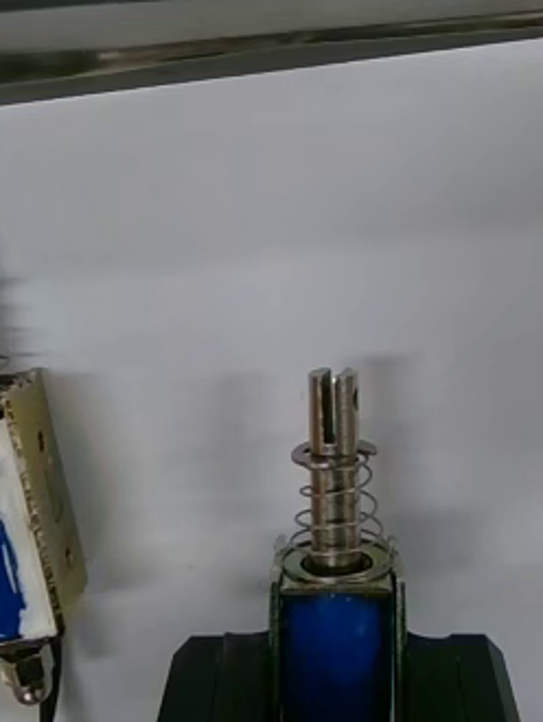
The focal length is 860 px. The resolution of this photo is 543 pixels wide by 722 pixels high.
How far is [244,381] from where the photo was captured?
0.377ft

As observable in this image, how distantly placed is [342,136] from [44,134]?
3.7cm

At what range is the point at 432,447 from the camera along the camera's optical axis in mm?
118

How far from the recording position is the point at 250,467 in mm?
118

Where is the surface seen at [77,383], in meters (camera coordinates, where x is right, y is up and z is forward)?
(-0.025, -0.003, 0.114)

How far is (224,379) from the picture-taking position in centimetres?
11.5

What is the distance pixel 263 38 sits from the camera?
3.96 inches

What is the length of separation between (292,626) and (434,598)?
32 mm

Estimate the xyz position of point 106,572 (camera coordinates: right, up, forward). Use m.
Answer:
(-0.022, -0.028, 0.121)

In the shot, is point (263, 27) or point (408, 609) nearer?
point (263, 27)

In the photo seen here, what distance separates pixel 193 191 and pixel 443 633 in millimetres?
71

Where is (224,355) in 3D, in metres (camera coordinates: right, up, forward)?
(-0.006, 0.001, 0.114)

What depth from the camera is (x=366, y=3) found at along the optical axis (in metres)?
0.094

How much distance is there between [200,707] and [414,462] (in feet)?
0.139

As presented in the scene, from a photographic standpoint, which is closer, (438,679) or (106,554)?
(438,679)

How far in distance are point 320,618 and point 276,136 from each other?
0.057 metres

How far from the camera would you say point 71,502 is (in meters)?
0.118

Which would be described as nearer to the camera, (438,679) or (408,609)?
(438,679)

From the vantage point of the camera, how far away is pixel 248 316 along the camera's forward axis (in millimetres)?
112

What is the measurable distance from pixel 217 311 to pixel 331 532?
0.102ft

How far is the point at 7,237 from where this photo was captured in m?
0.108
